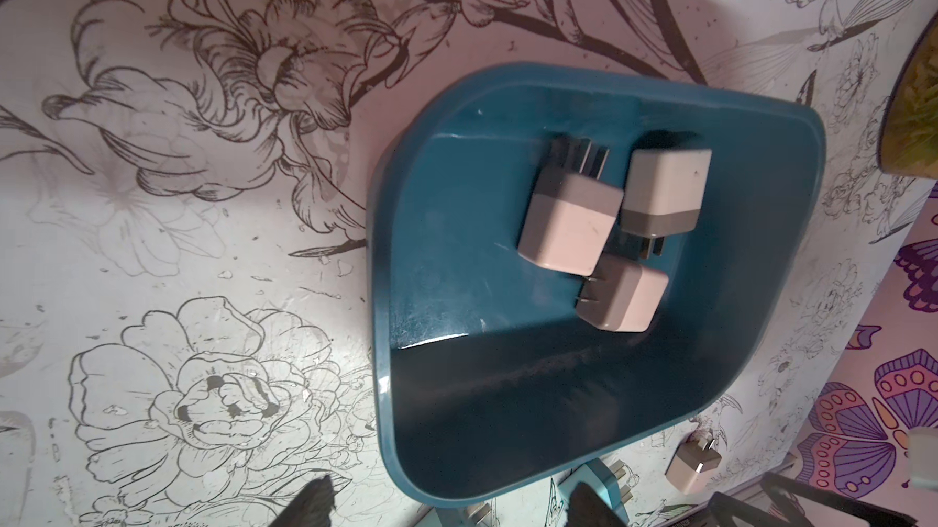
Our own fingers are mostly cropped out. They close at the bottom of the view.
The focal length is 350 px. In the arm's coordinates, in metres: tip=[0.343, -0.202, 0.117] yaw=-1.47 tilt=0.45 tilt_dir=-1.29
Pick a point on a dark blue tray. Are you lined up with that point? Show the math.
Dark blue tray: pixel (511, 392)
Spot straight below the gripper: (364, 333)
Gap right in the image ≈ 0.083 m
Gap up in the image ≈ -0.049 m
Image right, in the arm's axes = (cos(yaw), sin(yaw)) = (cos(-1.47), sin(-1.47)) = (0.101, -0.995)
Image up, in the arm's axes = (-sin(yaw), cos(yaw)) = (0.995, 0.101)
Move = gap right * image right + gap up * image up = 0.083 * (0.101, -0.995) + (-0.049) * (0.995, 0.101) = (-0.040, -0.088) m
Goal = tip + move = (0.343, -0.202) + (-0.040, -0.088) = (0.303, -0.290) m
Distance to move = sqrt((-0.040)^2 + (-0.088)^2) = 0.097 m
Lined up (within 0.02 m)? 0.097 >= 0.02, so no
